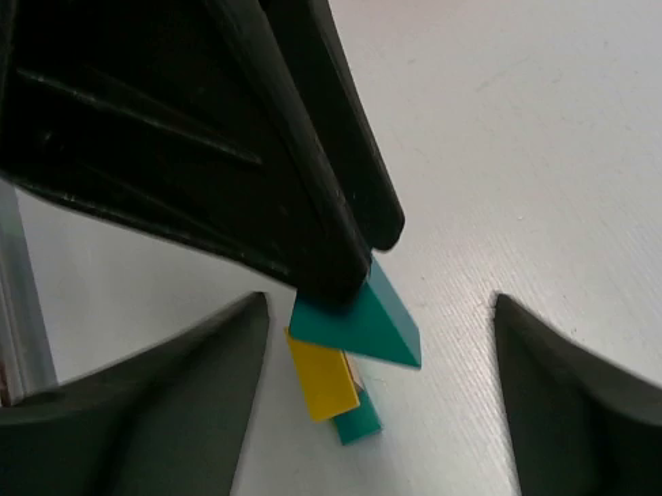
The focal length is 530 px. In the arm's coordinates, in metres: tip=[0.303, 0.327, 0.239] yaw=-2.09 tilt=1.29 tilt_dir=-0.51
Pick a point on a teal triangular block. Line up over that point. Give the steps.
Teal triangular block: pixel (377, 328)
Going straight down, the gripper lands at: (380, 306)
Error right in the picture ~ 0.001 m
Error up in the picture ~ -0.011 m
Picture right, in the arm's axes = (cos(yaw), sin(yaw)) = (cos(-2.09), sin(-2.09)) = (-0.496, -0.868)
Picture up, in the arm's axes = (-sin(yaw), cos(yaw)) = (0.868, -0.496)
Move = error right * picture right + error up * picture up = 0.001 * (-0.496, -0.868) + (-0.011) * (0.868, -0.496) = (-0.010, 0.005) m
New position = tip + move = (0.303, 0.327) + (-0.010, 0.005) = (0.293, 0.332) m
Distance to move = sqrt((-0.010)**2 + 0.005**2) = 0.011 m
Lined up already (within 0.02 m)? 0.011 < 0.02, so yes
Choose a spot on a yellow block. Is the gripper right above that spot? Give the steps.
Yellow block: pixel (322, 367)
Going straight down, the gripper lands at: (380, 306)
Error right in the picture ~ -0.040 m
Error up in the picture ~ 0.005 m, ignoring height (the point only appears below the landing spot because of the viewpoint)
Picture right, in the arm's axes = (cos(yaw), sin(yaw)) = (cos(-2.09), sin(-2.09)) = (-0.496, -0.868)
Picture up, in the arm's axes = (-sin(yaw), cos(yaw)) = (0.868, -0.496)
Move = error right * picture right + error up * picture up = -0.040 * (-0.496, -0.868) + 0.005 * (0.868, -0.496) = (0.024, 0.032) m
New position = tip + move = (0.303, 0.327) + (0.024, 0.032) = (0.327, 0.359) m
Distance to move = sqrt(0.024**2 + 0.032**2) = 0.040 m
Lined up (within 0.02 m)? 0.040 >= 0.02, so no
